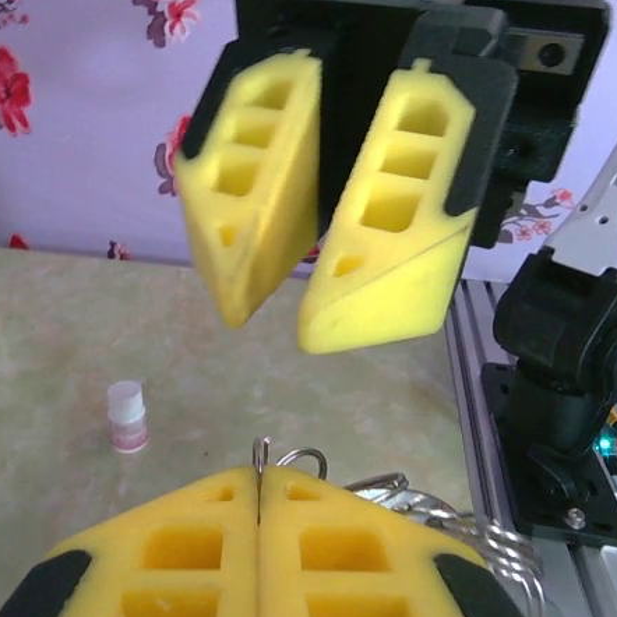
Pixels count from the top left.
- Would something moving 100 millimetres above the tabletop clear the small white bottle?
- Yes.
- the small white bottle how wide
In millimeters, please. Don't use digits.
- Twenty-seven millimetres.
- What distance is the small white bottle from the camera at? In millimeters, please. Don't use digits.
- Four hundred ten millimetres.
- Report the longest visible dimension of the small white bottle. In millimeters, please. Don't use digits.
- Fifty-eight millimetres.
